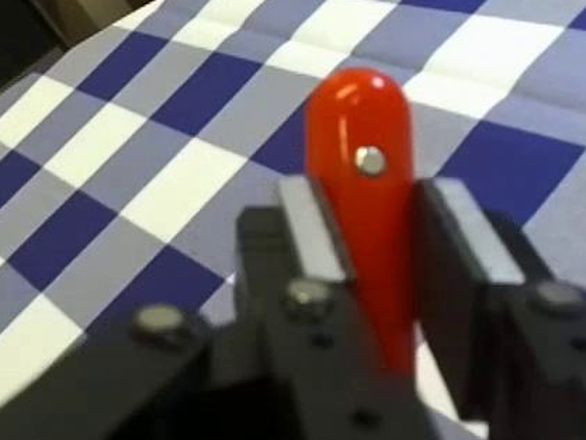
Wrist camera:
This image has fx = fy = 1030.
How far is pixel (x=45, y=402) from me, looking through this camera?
about 10.4 centimetres

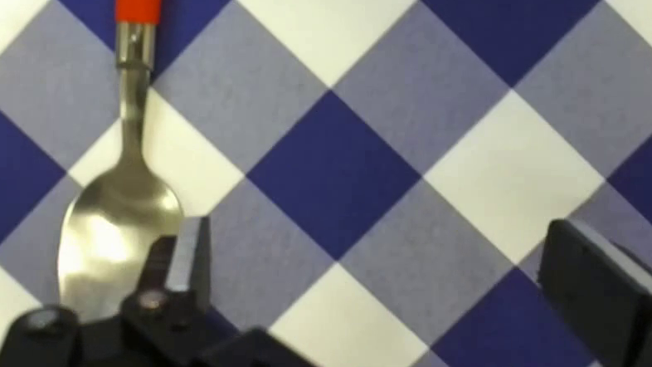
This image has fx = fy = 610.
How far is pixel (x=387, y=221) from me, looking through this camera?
about 21.2 centimetres

